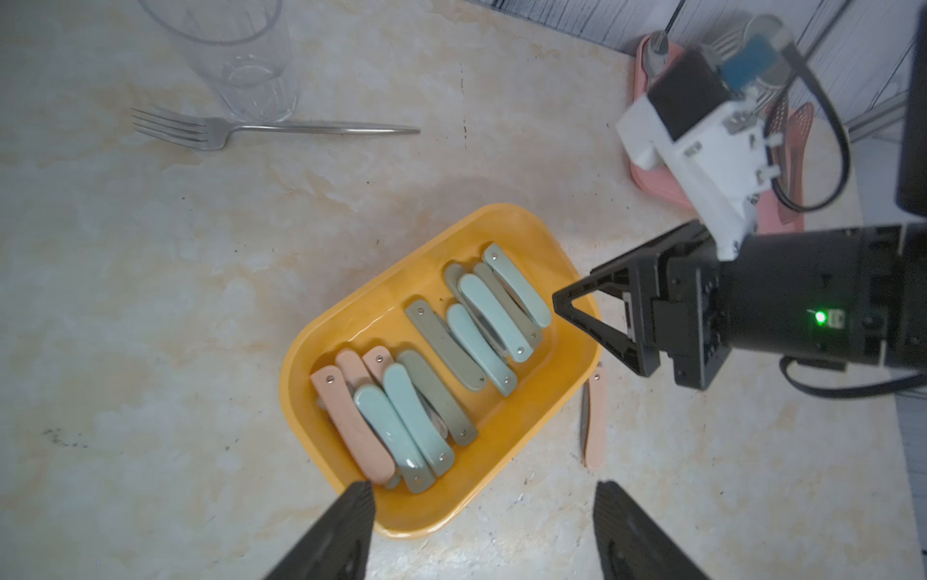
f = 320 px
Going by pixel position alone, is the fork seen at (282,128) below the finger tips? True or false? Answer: False.
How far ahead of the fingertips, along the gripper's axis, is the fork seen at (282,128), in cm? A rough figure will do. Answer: Around 26 centimetres to go.
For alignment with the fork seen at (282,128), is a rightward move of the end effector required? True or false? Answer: false
